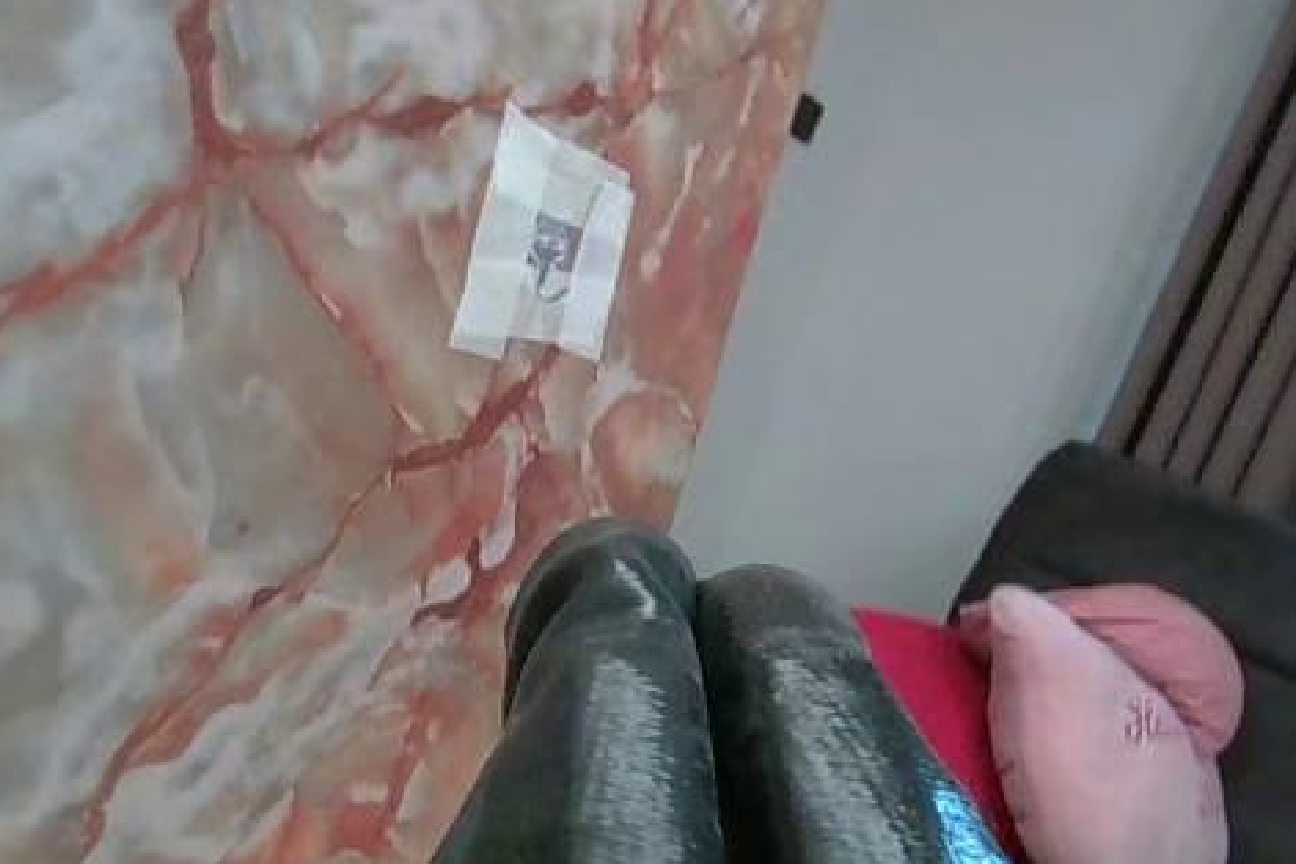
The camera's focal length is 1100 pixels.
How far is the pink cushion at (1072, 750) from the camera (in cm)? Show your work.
True size ≈ 16.3 cm
Opposite edges: (998, 770), (1182, 721)
Size in the image = √((1182 − 998)² + (770 − 721)²) = 190 px
Distance = focal length × true size / size in the image = 1100 × 16.3 / 190 = 94.4 cm
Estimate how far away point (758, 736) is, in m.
0.07
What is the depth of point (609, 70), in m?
0.50
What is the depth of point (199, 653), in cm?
43.2
